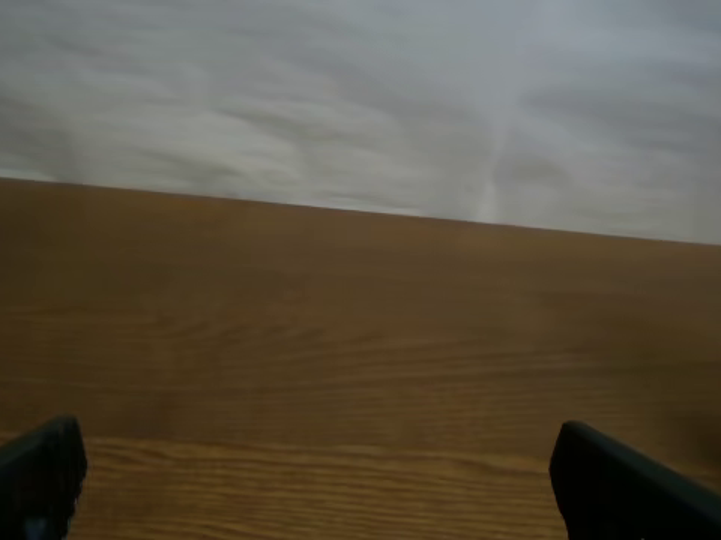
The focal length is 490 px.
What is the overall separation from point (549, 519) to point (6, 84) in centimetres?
65.8

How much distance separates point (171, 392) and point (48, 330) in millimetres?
120

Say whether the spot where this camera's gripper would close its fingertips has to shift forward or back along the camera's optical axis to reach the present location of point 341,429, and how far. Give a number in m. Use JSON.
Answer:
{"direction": "forward", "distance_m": 0.227}

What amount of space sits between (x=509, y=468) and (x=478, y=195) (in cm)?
40.8

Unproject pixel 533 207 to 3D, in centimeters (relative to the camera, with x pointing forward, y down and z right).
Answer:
(67.3, -8.3, 22.9)

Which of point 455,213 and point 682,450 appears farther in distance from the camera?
point 455,213

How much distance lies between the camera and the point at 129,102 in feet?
1.777

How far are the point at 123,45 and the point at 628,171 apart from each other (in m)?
0.633

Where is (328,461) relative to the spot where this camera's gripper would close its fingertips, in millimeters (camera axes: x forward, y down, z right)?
(204, 83, -11)

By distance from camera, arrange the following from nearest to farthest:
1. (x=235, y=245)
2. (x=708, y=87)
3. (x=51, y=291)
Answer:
(x=51, y=291) → (x=235, y=245) → (x=708, y=87)

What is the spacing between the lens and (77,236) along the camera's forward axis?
473 mm

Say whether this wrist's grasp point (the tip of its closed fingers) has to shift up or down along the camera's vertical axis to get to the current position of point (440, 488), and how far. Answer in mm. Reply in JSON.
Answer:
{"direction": "down", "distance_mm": 96}

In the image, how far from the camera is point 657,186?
2.213 feet

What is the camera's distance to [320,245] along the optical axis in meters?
0.543

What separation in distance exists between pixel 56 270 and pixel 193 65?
0.273 m

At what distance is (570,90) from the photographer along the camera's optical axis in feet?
1.962

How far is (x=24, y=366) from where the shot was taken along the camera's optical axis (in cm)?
31.8

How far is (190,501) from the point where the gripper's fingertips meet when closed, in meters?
0.205

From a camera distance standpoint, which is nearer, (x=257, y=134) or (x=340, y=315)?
(x=340, y=315)

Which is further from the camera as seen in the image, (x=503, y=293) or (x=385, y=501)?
(x=503, y=293)

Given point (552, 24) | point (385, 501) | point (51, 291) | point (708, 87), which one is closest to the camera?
point (385, 501)

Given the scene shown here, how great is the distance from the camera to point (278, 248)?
1.708ft

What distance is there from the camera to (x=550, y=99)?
0.601 meters

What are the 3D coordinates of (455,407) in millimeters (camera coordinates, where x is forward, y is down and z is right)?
(361, 100, 68)

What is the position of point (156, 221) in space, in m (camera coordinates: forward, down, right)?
(0.530, -0.055, -0.230)

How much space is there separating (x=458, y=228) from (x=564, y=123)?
176 mm

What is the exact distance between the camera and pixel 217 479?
0.898 feet
